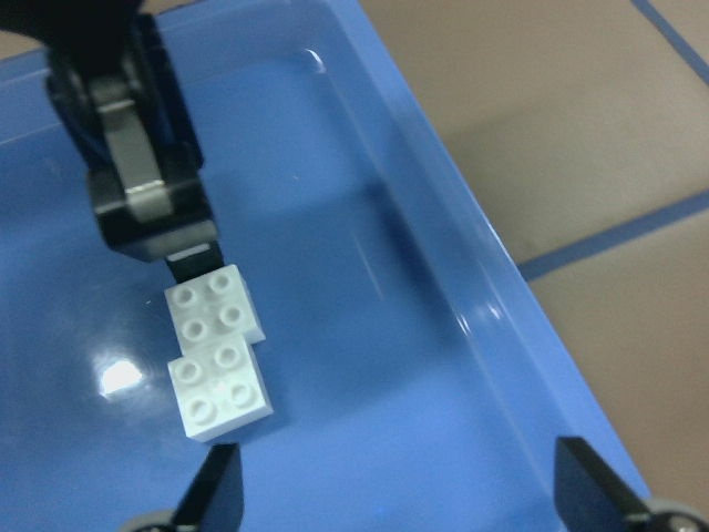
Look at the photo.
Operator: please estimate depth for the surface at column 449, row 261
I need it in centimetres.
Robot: 23.2 cm
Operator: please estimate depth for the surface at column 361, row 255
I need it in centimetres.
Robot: 24.9 cm
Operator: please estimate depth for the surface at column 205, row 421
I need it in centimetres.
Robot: 20.0 cm
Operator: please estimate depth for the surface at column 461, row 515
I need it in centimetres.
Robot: 20.2 cm
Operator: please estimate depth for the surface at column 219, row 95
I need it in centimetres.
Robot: 29.2 cm
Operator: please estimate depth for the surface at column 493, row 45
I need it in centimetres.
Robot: 30.3 cm
